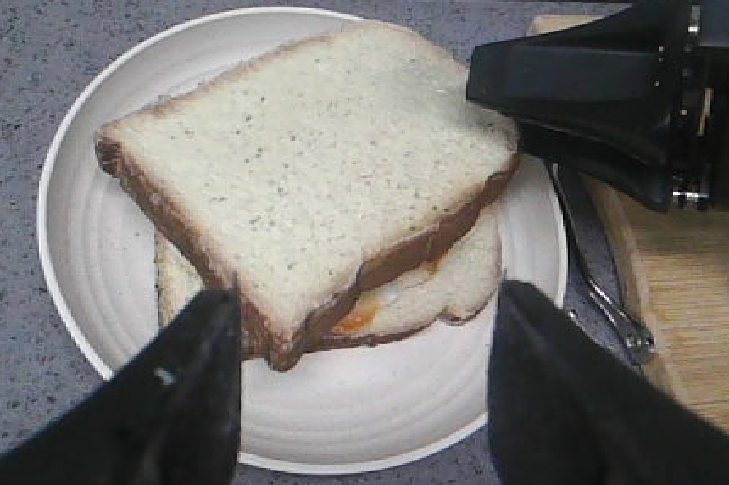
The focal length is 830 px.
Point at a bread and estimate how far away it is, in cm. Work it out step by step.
Location: (329, 165)
Edges: (241, 67), (411, 266)
Apparent size = √((411 - 241)² + (266 - 67)²) = 262 px
Physical size ≈ 10.5 cm
Distance from the camera = focal length · physical size / apparent size = 830 · 10.5 / 262 = 33.3 cm
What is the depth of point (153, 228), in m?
0.32
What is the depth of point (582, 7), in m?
0.46
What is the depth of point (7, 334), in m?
0.29
